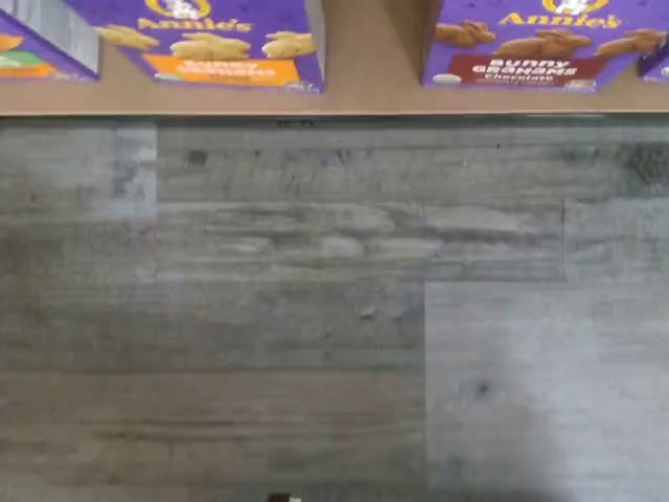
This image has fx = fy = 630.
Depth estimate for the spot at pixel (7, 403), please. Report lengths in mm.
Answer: 588 millimeters.
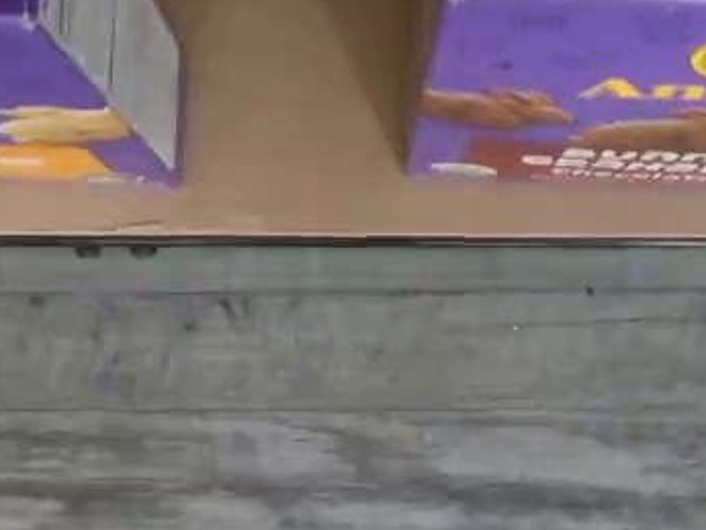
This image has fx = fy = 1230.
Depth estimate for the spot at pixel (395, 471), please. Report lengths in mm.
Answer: 482 millimeters.
